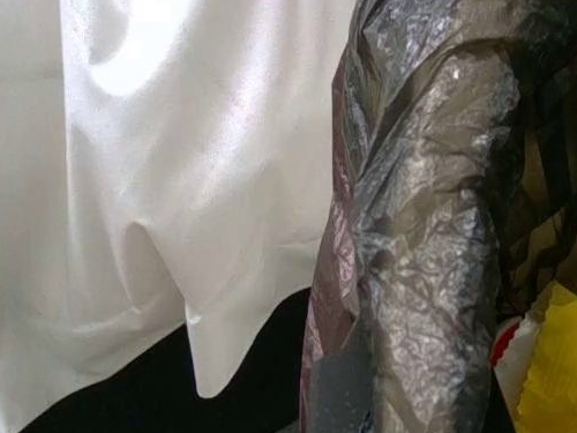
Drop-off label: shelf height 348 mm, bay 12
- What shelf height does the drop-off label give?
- 348 mm
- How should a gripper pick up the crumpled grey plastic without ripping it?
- Pinch a fold gently and lift slowly.
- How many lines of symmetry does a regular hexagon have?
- A regular hexagon has six lines of symmetry.
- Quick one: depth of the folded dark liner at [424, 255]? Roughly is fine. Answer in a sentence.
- It's about 108 mm away.
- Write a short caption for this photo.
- Glossy white material hangs beside crumpled, see-through grey plastic.
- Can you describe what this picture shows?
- A shiny white sheet of material hangs over a dark area on the left, next to crumpled translucent grey plastic on the right, with bits of yellow, white and red at the lower right.
